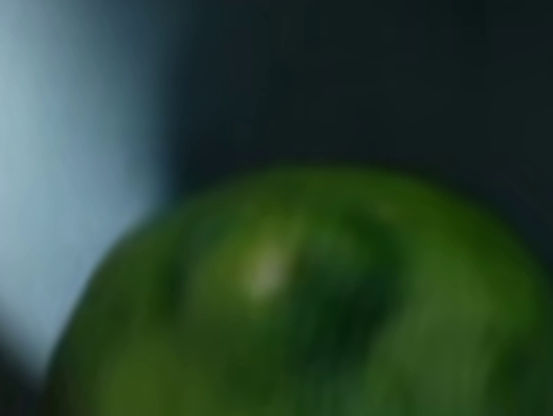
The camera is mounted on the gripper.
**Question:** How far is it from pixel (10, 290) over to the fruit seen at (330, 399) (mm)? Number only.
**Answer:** 68

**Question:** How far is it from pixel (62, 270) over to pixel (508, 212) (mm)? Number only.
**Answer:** 62

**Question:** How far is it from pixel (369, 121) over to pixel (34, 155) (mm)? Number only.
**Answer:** 44

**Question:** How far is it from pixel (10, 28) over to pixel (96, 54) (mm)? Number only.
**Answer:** 11

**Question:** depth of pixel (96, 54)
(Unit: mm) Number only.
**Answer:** 155

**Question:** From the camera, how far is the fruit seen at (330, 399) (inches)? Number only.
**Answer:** 4.3

